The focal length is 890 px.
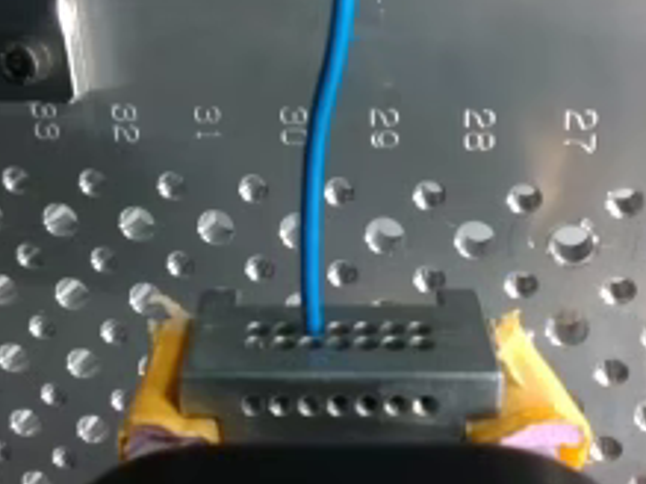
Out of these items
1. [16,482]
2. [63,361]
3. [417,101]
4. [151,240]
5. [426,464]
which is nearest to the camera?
[426,464]

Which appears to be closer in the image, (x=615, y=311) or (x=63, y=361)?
(x=615, y=311)

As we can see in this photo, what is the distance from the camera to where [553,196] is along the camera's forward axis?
0.186 m

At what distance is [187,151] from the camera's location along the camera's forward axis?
0.661 ft

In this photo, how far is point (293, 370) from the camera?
0.110 meters

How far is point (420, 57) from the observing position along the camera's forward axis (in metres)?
0.181

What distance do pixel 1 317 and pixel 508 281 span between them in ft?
0.427

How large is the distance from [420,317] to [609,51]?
8.2 centimetres

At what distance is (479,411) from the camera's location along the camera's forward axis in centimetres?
11.0

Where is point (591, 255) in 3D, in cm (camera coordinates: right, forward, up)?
(5.7, 18.9, -0.3)

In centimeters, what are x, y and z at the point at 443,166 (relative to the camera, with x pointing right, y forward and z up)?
(2.6, 18.9, 1.6)

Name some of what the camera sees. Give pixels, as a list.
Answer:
- blue cable [317,143]

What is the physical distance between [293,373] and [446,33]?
0.309 feet

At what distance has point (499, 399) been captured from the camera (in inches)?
4.34

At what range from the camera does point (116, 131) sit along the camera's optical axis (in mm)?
203

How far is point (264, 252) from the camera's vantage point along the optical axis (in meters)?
0.207

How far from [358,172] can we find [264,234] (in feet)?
0.091

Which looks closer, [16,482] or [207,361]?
[207,361]
